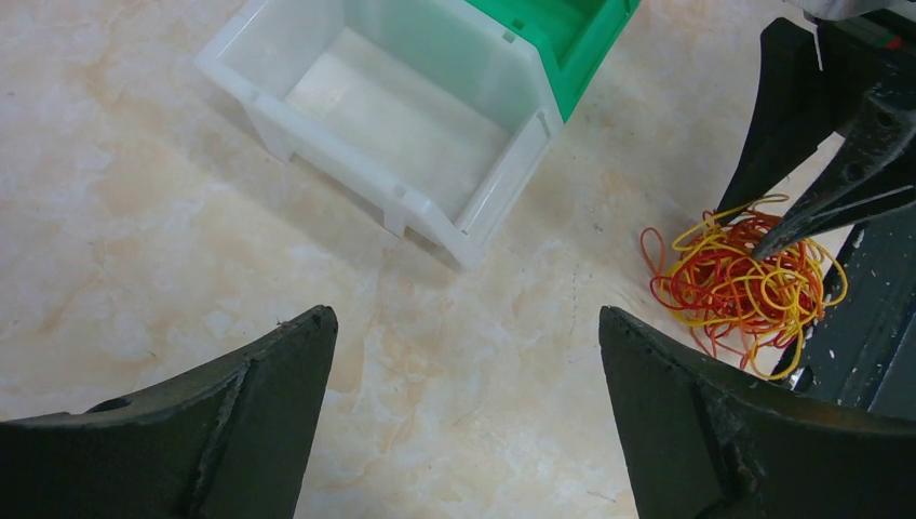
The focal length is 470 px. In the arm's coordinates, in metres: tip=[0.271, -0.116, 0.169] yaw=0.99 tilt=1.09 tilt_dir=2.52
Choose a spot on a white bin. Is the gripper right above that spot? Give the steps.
White bin: at (392, 89)
Going straight down, the gripper lands at: (445, 342)
Error right in the image ≈ -0.040 m
Error up in the image ≈ 0.174 m
Image right, in the arm's axes = (cos(yaw), sin(yaw)) = (cos(0.99), sin(0.99)) = (0.549, 0.836)
Image up, in the arm's axes = (-sin(yaw), cos(yaw)) = (-0.836, 0.549)
Move = error right × image right + error up × image up = -0.040 × (0.549, 0.836) + 0.174 × (-0.836, 0.549) = (-0.167, 0.062) m
Goal = tip + move = (0.271, -0.116) + (-0.167, 0.062) = (0.104, -0.054) m
Distance to move = √((-0.167)² + 0.062²) = 0.178 m
Lined up (within 0.02 m)? 0.178 ≥ 0.02, so no
